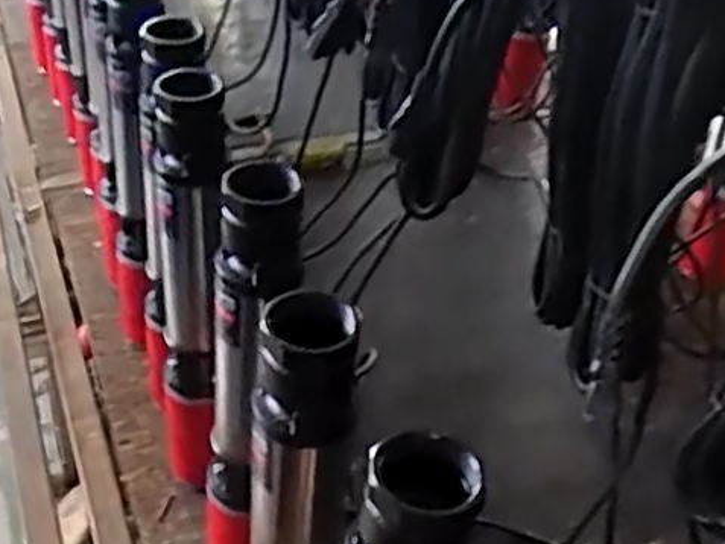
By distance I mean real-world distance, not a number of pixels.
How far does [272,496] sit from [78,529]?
3.814ft

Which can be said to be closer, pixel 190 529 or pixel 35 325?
pixel 190 529

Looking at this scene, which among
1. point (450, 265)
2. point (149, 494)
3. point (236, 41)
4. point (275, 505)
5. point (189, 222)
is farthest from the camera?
point (236, 41)

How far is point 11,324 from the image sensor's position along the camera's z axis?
3.958 feet

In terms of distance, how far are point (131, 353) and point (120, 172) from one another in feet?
0.764

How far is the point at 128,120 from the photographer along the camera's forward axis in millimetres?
977

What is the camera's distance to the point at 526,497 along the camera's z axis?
105.0cm

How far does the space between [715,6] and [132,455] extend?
738 mm

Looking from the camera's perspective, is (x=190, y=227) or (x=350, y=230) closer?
(x=190, y=227)

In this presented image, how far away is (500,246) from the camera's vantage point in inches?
52.02

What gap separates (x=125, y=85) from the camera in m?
0.952

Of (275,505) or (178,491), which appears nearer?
(275,505)

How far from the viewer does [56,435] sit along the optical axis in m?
1.806

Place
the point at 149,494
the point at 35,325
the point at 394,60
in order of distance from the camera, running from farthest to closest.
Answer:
the point at 35,325, the point at 149,494, the point at 394,60

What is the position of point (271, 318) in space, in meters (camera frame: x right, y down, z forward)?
(-0.052, 0.026, 0.532)

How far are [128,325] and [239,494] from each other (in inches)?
18.06

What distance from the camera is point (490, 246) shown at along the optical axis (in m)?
1.323

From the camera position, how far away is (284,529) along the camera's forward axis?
24.14 inches

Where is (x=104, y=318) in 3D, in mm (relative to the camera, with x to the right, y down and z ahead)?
(-342, 60, 1221)

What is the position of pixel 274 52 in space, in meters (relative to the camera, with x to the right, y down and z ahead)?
(-0.134, -0.320, 1.438)

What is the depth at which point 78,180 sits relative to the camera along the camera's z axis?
55.41 inches

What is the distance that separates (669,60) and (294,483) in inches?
12.35

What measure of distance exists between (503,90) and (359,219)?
1.525 feet
